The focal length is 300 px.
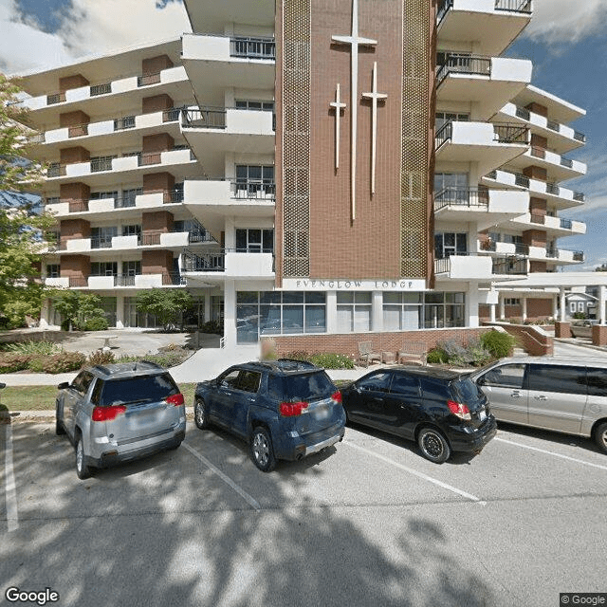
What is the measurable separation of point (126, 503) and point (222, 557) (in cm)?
191

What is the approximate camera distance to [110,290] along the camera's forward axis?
29.4 meters

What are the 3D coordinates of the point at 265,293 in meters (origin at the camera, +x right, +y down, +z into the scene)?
(-2.21, -0.57, 17.27)

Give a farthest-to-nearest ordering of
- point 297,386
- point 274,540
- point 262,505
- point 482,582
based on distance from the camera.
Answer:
point 297,386, point 262,505, point 274,540, point 482,582

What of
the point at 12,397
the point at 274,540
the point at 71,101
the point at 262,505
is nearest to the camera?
the point at 274,540

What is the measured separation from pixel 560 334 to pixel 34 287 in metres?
36.6

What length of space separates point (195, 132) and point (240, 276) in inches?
302

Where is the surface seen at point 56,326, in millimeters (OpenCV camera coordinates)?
(-25493, 2398, 30969)

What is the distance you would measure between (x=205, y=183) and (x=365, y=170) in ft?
29.5

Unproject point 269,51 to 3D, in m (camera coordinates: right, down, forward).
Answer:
(-1.86, -13.92, 16.59)

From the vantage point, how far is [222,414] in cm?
628

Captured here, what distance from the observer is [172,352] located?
1631 cm

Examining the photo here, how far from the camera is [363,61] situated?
1705 centimetres

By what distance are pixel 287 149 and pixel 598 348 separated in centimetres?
2315

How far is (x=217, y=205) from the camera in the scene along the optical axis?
15727 mm

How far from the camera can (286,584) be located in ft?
10.1

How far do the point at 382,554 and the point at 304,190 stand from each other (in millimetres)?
16470

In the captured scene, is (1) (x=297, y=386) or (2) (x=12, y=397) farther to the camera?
(2) (x=12, y=397)

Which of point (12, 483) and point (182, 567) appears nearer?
point (182, 567)

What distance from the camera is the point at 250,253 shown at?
52.6 feet

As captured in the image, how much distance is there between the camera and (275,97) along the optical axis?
54.9 feet

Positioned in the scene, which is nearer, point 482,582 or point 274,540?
point 482,582

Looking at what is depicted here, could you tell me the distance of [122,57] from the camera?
26.5 meters
